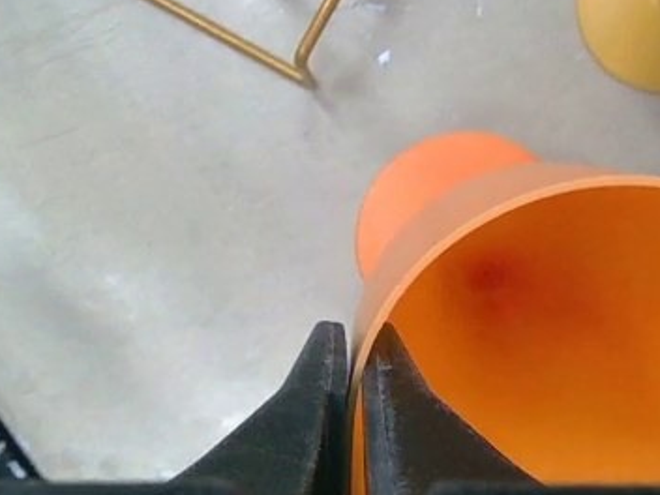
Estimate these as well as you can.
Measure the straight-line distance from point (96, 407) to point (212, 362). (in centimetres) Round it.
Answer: I'd say 6 centimetres.
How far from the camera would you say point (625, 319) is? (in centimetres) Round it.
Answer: Point (625, 319) sits about 16 centimetres away.
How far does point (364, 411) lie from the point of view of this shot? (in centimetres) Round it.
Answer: That's 10 centimetres.
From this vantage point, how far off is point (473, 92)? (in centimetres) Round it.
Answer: It's about 34 centimetres away.
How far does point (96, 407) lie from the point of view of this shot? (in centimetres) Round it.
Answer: Estimated at 36 centimetres.
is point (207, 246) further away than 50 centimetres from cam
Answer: No.
